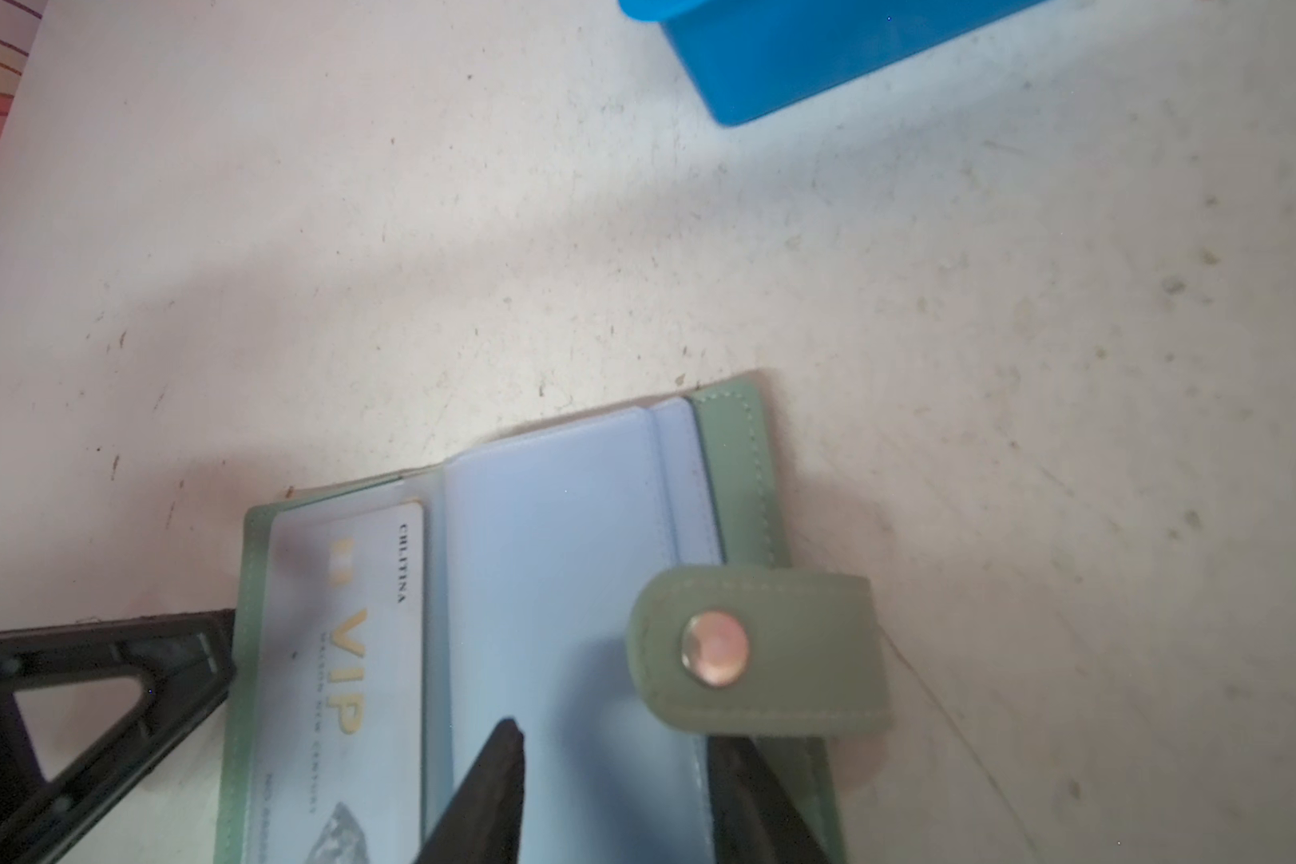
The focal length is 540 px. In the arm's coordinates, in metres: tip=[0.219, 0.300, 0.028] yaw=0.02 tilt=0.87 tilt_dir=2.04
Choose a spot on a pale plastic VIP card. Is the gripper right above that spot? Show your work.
Pale plastic VIP card: pixel (334, 787)
Going straight down, the gripper lands at: (624, 736)
Gap right in the image ≈ -0.075 m
Gap up in the image ≈ -0.015 m
Image right, in the arm's axes = (cos(yaw), sin(yaw)) = (cos(0.02), sin(0.02)) = (1.000, 0.020)
Image up, in the arm's axes = (-sin(yaw), cos(yaw)) = (-0.020, 1.000)
Move = gap right * image right + gap up * image up = -0.075 * (1.000, 0.020) + (-0.015) * (-0.020, 1.000) = (-0.075, -0.017) m
New position = tip + move = (0.219, 0.300) + (-0.075, -0.017) = (0.144, 0.283) m
Distance to move = sqrt((-0.075)^2 + (-0.017)^2) = 0.077 m
Lined up (within 0.02 m)? 0.077 >= 0.02, so no
